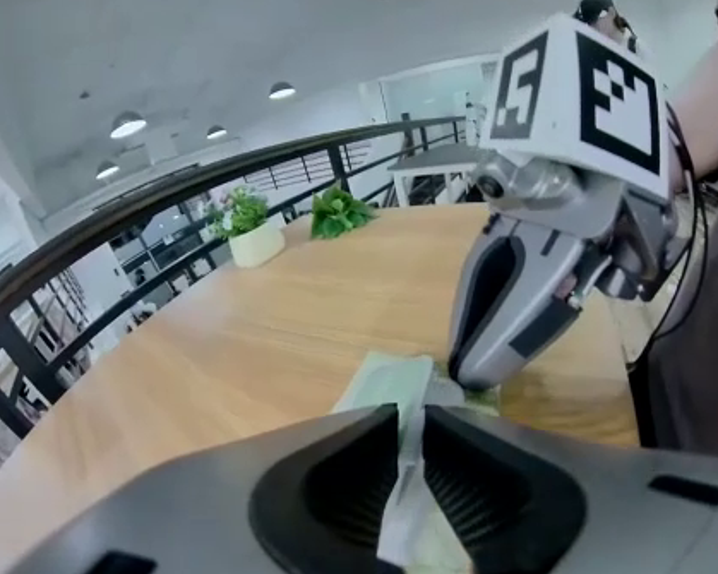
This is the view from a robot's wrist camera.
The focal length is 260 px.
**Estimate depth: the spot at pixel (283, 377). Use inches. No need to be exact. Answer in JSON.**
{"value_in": 11}

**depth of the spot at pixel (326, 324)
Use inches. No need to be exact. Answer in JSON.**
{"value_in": 13}

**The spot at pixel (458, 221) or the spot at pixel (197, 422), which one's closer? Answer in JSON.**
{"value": "spot at pixel (197, 422)"}

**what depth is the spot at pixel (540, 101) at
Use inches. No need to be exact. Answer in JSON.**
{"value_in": 3}

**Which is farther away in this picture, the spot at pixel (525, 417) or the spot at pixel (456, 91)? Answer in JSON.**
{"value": "spot at pixel (456, 91)"}

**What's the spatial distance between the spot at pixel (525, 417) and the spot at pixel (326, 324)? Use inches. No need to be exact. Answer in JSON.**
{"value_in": 10}

